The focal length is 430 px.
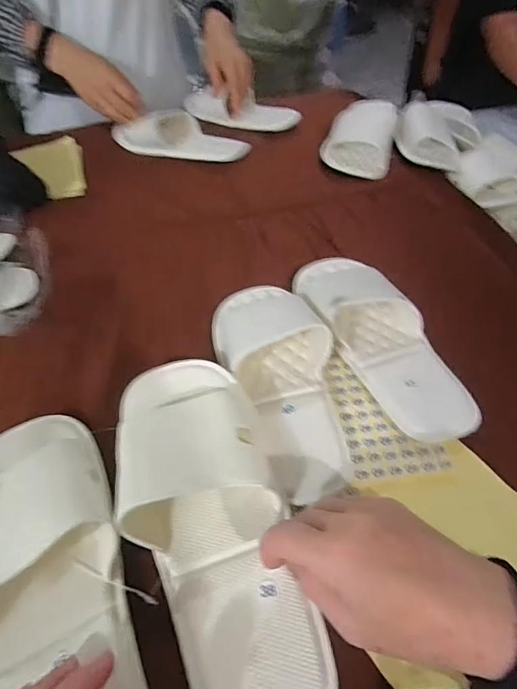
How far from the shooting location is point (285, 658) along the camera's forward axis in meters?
0.27

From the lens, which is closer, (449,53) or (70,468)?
(70,468)

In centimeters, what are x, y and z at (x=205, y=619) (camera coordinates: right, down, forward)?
(-3.5, 18.2, 28.3)

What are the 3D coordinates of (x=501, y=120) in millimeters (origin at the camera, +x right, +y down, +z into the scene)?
(606, -557, 1068)

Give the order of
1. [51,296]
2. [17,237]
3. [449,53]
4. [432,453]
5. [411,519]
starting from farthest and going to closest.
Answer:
1. [449,53]
2. [17,237]
3. [51,296]
4. [432,453]
5. [411,519]

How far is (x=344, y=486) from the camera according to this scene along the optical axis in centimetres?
34.4

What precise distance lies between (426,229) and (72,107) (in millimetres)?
693

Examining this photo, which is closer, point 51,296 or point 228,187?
point 51,296

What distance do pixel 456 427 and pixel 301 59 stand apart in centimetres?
214.7

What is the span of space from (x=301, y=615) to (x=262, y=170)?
0.60 m

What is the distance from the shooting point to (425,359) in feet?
1.36

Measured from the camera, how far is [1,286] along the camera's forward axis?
50.4cm

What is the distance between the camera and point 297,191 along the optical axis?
0.63 m

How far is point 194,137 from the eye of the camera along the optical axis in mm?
721

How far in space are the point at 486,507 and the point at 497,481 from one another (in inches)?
1.06

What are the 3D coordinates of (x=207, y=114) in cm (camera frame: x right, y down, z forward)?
(-9.1, -41.1, 76.6)

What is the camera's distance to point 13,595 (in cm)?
29.5

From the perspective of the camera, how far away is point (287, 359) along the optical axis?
0.42m

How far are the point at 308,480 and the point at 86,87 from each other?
2.352 feet

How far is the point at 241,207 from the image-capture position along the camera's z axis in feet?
1.98

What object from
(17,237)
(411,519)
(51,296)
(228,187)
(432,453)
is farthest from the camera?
(228,187)

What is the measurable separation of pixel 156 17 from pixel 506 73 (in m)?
0.84

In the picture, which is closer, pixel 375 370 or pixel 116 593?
pixel 116 593
